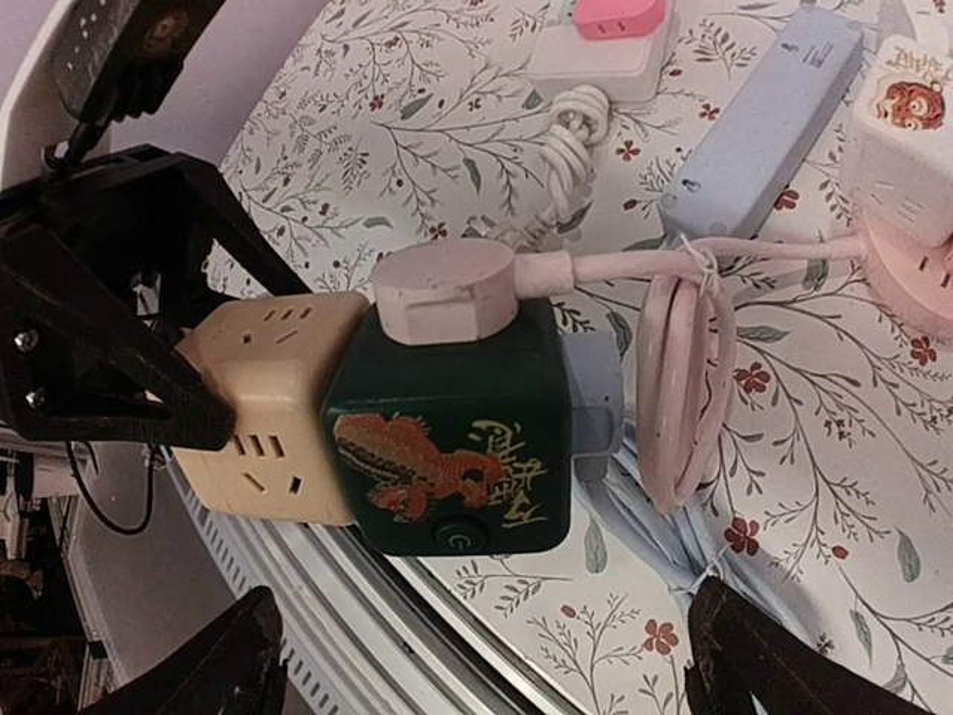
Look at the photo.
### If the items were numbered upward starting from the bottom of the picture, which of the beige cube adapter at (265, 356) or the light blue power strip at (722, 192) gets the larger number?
The light blue power strip.

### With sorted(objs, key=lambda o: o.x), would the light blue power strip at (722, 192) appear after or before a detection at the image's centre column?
After.

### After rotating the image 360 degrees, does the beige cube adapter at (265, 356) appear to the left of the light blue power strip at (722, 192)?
Yes.

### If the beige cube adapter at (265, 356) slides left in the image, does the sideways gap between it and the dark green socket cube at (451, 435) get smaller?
No.

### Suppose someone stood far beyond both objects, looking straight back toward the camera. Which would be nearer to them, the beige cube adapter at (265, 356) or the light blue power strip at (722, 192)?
The light blue power strip.

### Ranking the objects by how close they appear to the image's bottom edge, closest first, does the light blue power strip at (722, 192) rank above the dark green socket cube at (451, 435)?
No.

